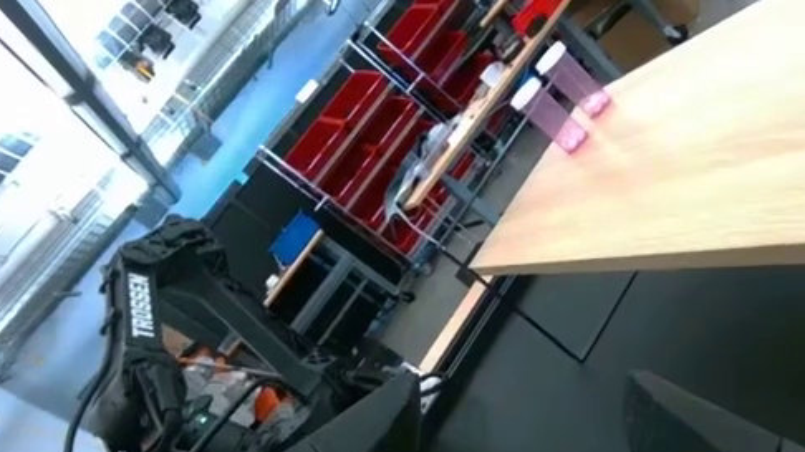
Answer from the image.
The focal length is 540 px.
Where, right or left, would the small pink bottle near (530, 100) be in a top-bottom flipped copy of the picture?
Right

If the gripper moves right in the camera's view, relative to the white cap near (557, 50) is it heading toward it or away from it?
Toward it

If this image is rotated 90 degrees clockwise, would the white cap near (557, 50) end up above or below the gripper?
Below

